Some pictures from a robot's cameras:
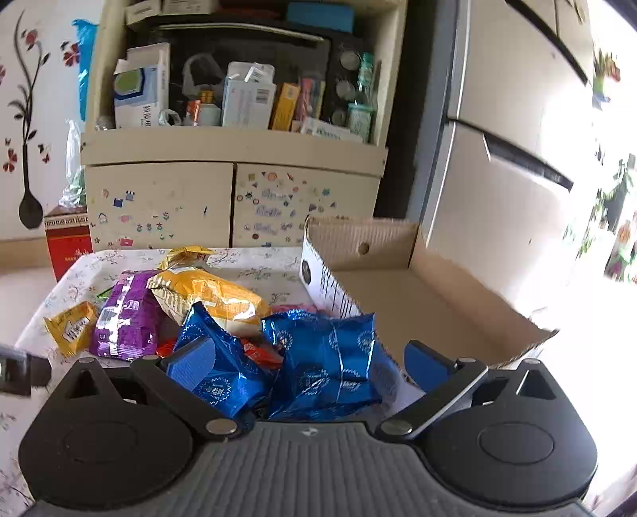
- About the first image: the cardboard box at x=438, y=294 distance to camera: 0.402 metres.
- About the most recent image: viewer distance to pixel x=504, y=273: 0.616 metres.
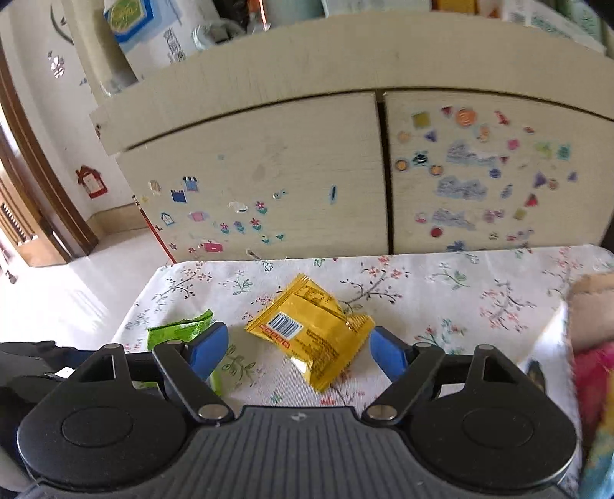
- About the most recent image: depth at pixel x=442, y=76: 0.140 metres.
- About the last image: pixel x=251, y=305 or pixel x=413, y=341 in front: Pixel x=413, y=341.
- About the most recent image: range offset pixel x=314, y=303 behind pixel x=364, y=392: 0.048 metres.
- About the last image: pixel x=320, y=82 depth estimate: 0.164 metres.
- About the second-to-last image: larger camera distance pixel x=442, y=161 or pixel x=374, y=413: Pixel x=442, y=161.
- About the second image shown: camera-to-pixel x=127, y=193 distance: 0.931 metres.
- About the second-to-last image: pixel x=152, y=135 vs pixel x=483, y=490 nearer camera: Pixel x=483, y=490.
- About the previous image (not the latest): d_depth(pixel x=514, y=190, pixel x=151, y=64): 0.168 metres.
